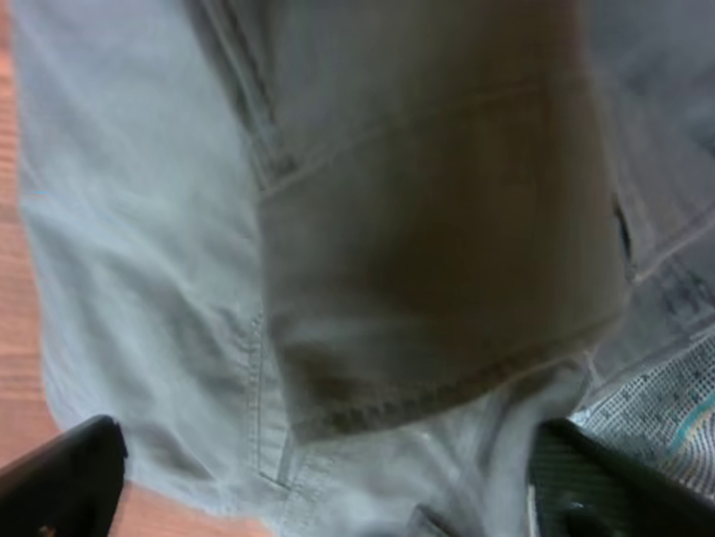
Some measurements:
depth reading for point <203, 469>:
27 cm
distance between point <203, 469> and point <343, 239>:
18 cm
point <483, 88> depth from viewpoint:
15 cm
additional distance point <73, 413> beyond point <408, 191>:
10 cm
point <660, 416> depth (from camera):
21 cm
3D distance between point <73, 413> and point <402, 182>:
24 cm
